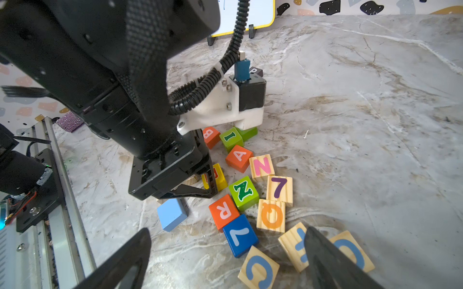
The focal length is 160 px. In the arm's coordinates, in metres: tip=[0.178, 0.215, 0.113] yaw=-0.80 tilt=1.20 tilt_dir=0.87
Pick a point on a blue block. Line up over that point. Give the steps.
Blue block: pixel (241, 238)
Where the gripper would land: (250, 260)
Offset right in the image ≈ -0.007 m
Offset up in the image ≈ 0.018 m
Image right, in the arm's axes = (cos(yaw), sin(yaw)) = (cos(-0.80), sin(-0.80)) = (0.697, -0.717)
Image up, in the arm's axes = (-sin(yaw), cos(yaw)) = (0.717, 0.697)
Move = offset right × image right + offset up × image up = -0.007 × (0.697, -0.717) + 0.018 × (0.717, 0.697) = (0.008, 0.018) m
Goal = tip + move = (0.178, 0.215) + (0.008, 0.018) = (0.186, 0.233) m
Distance to move = √(0.008² + 0.018²) = 0.01970 m
Lined up before moving (within 0.02 m)? 0.01970 < 0.02, so yes
